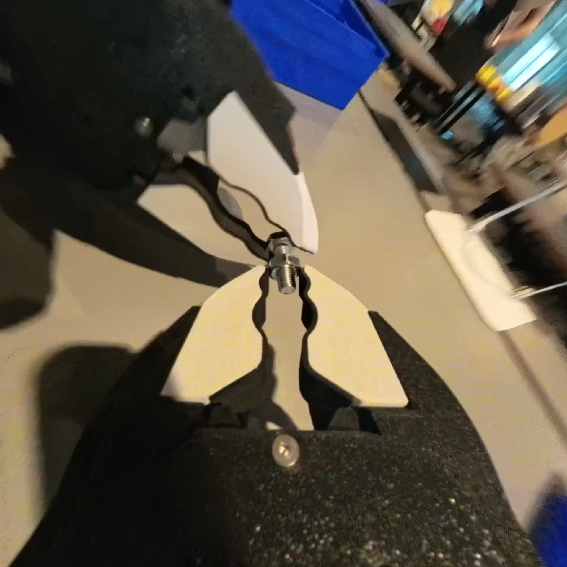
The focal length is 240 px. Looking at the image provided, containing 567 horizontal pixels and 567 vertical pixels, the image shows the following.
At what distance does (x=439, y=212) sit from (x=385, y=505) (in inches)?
20.74

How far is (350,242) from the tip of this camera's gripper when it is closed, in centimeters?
18.0

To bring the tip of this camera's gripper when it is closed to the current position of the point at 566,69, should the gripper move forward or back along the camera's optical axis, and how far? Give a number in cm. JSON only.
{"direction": "forward", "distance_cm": 421.9}

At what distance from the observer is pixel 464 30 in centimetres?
253.4

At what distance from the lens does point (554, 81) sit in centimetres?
448.4

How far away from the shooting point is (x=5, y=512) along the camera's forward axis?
0.105 metres

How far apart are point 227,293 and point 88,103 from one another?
8.4 cm

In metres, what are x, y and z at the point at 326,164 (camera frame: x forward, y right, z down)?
(0.354, 0.064, -0.176)

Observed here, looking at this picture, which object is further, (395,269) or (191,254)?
(395,269)

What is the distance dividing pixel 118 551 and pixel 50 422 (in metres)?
0.130

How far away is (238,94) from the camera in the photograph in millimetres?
87

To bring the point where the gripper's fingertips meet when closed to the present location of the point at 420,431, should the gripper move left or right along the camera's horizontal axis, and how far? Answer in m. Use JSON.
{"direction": "right", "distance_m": 0.032}

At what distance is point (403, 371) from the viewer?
6.9cm

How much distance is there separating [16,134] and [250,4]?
1.044ft

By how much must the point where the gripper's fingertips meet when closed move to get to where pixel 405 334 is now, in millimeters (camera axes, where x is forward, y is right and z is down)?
(122, 137, 67)

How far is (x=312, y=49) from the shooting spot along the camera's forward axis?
1.187 feet

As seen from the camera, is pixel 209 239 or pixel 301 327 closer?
pixel 209 239

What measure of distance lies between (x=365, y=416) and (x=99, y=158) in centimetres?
13.5

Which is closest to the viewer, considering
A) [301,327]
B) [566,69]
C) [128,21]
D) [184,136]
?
[128,21]

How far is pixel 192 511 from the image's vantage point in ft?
0.133

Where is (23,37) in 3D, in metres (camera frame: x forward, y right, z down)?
(0.073, -0.079, -0.075)

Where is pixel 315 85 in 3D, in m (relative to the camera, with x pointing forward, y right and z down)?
(0.414, 0.056, -0.345)

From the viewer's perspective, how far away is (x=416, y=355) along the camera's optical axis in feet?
0.242

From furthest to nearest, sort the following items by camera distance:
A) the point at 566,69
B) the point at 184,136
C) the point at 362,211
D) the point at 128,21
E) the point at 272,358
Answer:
1. the point at 566,69
2. the point at 362,211
3. the point at 272,358
4. the point at 184,136
5. the point at 128,21

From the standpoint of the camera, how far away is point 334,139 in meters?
0.400

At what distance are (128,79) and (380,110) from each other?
0.674 metres

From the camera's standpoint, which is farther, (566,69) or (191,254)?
(566,69)
